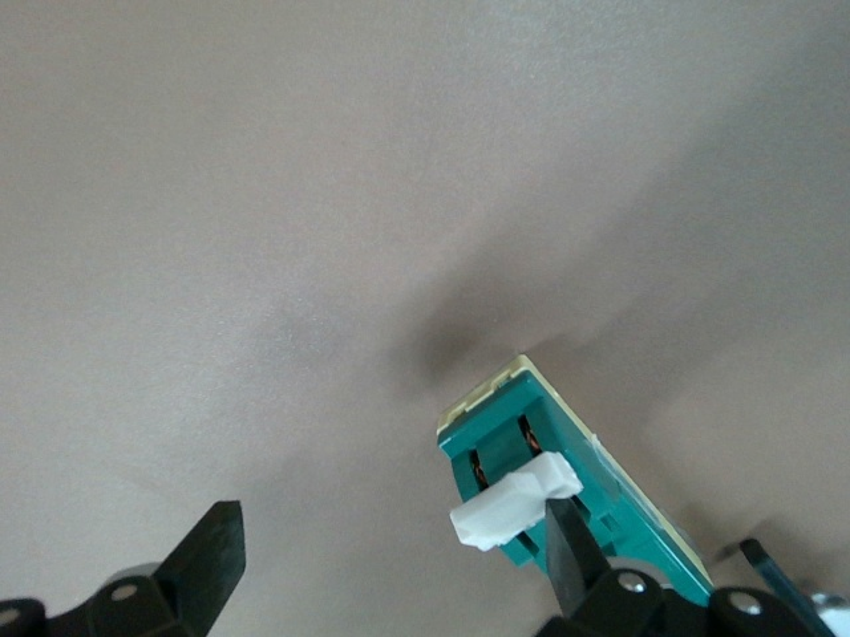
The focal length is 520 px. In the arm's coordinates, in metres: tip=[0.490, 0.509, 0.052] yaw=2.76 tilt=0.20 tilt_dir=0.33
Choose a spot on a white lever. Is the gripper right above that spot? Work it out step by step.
White lever: pixel (517, 502)
Going straight down, the gripper lands at: (421, 430)
Gap right in the image: about 0.038 m
Gap up in the image: about 0.009 m, after correcting for the viewing angle (in raw pixels, the point is below the landing spot)
Image right, in the arm's axes = (cos(yaw), sin(yaw)) = (cos(2.76), sin(2.76)) = (-0.928, 0.372)
Image up, in the arm's axes = (-sin(yaw), cos(yaw)) = (-0.372, -0.928)
Move = gap right * image right + gap up * image up = 0.038 * (-0.928, 0.372) + 0.009 * (-0.372, -0.928) = (-0.039, 0.006) m
Target = tip + move = (0.490, 0.509) + (-0.039, 0.006) = (0.451, 0.515) m
Distance to move = sqrt((-0.039)^2 + 0.006^2) = 0.039 m
Lined up (within 0.02 m)? 0.039 >= 0.02, so no
